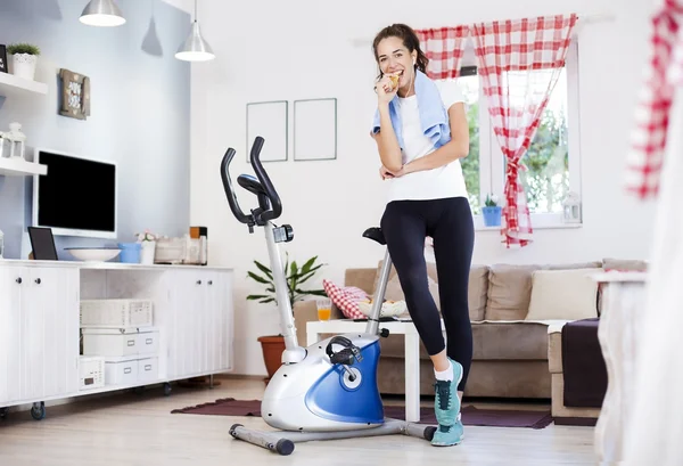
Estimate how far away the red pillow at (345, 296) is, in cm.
495.3
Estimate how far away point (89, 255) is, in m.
4.922
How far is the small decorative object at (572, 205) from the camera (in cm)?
557.4
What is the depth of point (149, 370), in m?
5.049
